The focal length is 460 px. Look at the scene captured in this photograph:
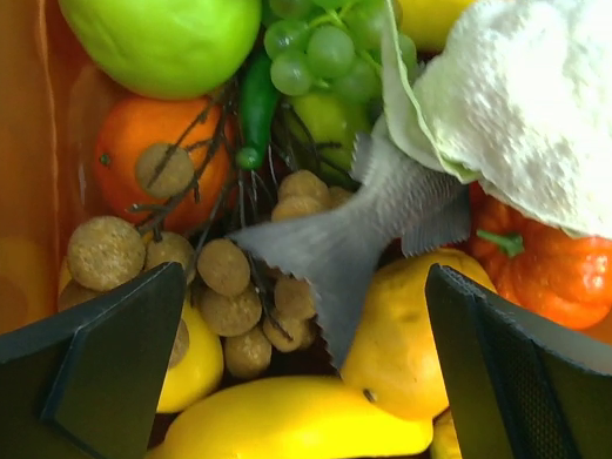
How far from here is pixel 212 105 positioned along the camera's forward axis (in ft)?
0.658

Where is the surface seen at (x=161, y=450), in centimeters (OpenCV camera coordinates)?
(-6.3, 9.6, 20.1)

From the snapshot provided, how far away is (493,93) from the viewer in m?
0.144

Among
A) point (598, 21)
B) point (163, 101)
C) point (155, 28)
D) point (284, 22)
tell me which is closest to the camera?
point (598, 21)

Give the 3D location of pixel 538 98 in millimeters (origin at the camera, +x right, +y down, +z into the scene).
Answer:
(72, -41, 140)

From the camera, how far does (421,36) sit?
22.6 cm

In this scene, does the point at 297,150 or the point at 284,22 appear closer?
the point at 284,22

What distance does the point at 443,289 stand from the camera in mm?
131

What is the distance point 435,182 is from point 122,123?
0.142 meters

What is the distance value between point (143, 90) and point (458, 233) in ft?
0.504

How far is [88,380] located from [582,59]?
0.158 metres

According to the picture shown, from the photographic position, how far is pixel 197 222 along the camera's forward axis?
0.207 metres

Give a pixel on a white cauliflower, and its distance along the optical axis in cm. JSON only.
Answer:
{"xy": [556, 102], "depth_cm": 13.9}

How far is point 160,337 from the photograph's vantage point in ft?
0.416

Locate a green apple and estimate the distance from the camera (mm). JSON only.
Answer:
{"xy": [156, 13], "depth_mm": 160}

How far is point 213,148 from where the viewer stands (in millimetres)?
206

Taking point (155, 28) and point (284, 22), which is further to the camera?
point (284, 22)

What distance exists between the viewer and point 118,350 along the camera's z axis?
99 millimetres

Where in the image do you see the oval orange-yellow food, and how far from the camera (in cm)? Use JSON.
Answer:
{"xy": [417, 342], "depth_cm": 18.6}

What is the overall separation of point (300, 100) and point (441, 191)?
0.245ft
